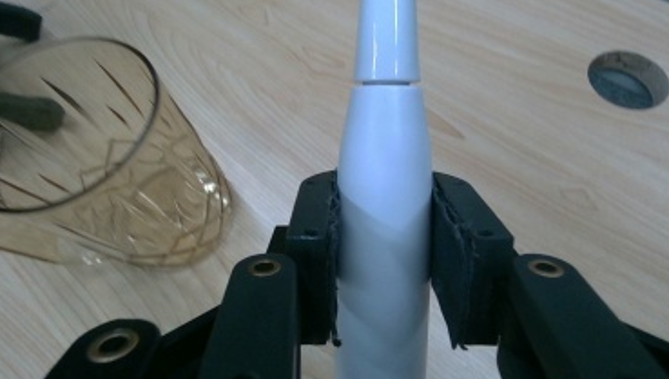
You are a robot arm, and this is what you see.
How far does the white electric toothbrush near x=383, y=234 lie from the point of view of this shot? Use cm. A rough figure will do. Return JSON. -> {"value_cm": 9}
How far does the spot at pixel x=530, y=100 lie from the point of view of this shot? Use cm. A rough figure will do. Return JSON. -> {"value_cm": 25}
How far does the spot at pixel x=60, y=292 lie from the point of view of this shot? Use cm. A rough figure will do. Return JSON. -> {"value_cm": 22}
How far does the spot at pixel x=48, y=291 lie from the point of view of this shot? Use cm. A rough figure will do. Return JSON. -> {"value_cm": 22}
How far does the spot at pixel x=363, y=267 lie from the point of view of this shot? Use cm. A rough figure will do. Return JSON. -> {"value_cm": 9}
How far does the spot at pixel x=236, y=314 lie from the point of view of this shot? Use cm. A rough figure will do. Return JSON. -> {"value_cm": 6}
